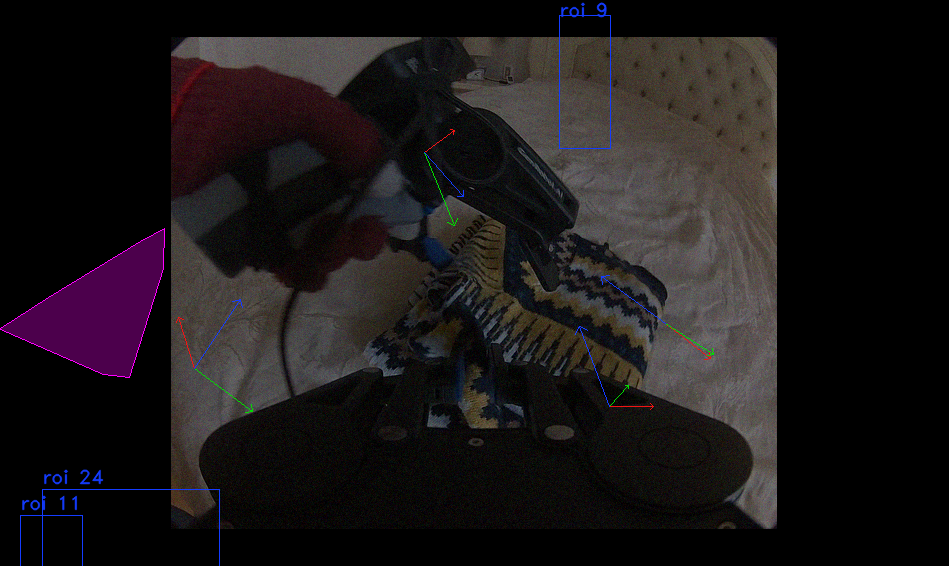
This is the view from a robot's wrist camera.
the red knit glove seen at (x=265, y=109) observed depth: 6.5 cm
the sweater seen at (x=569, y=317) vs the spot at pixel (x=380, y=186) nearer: the spot at pixel (x=380, y=186)
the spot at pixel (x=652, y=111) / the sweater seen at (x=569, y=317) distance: 131.7 cm
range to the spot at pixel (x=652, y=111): 93.2 cm
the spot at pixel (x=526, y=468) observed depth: 4.7 cm
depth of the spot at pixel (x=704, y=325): 26.8 cm
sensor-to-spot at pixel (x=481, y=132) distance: 13.3 cm
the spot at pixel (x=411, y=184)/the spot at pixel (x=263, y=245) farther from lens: the spot at pixel (x=411, y=184)
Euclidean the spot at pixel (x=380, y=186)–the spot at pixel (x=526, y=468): 12.2 cm
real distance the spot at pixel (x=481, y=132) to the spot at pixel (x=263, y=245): 11.9 cm
